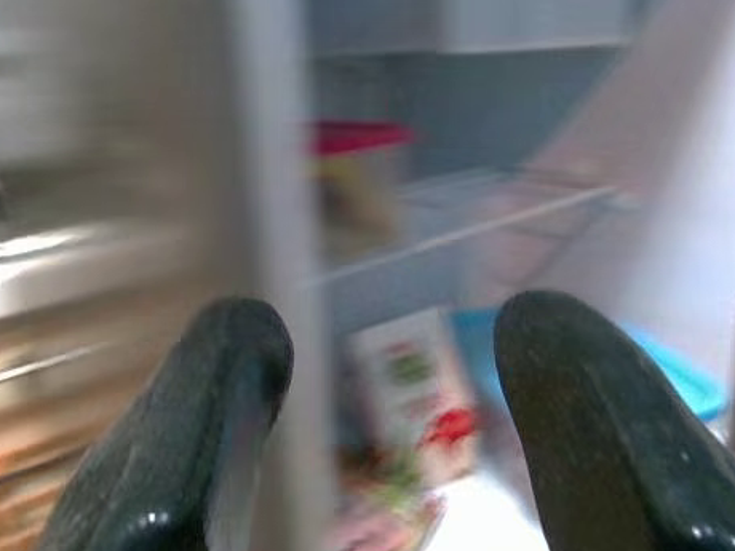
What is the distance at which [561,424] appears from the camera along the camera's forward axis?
0.079 metres

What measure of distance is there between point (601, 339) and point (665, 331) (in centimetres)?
47.1

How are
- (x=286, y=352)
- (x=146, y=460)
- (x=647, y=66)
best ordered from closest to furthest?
1. (x=146, y=460)
2. (x=286, y=352)
3. (x=647, y=66)

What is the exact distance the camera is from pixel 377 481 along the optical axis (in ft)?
1.357

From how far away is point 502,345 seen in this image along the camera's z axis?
0.099 m

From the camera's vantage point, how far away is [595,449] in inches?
2.72

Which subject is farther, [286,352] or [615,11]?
[615,11]

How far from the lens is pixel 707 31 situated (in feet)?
1.428

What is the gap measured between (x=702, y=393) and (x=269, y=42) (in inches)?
14.44

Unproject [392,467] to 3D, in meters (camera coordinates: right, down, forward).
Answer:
(0.016, 0.129, 0.440)

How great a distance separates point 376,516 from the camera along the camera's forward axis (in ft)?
1.235

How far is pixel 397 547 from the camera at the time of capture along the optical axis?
14.49 inches

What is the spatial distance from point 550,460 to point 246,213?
0.126 meters

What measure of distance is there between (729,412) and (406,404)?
0.794 ft

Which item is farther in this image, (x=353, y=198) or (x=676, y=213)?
(x=676, y=213)

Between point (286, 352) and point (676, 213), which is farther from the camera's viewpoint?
point (676, 213)

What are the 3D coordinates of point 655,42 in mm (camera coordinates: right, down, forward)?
(202, -163, 459)

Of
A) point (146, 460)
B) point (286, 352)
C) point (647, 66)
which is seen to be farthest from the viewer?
point (647, 66)

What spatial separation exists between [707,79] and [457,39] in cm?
19.7

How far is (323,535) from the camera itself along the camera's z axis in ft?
0.805

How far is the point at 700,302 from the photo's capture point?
1.577 feet

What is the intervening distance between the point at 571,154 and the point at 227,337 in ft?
1.614

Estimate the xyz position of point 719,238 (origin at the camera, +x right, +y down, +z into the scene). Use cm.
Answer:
(24.6, -2.6, 46.1)
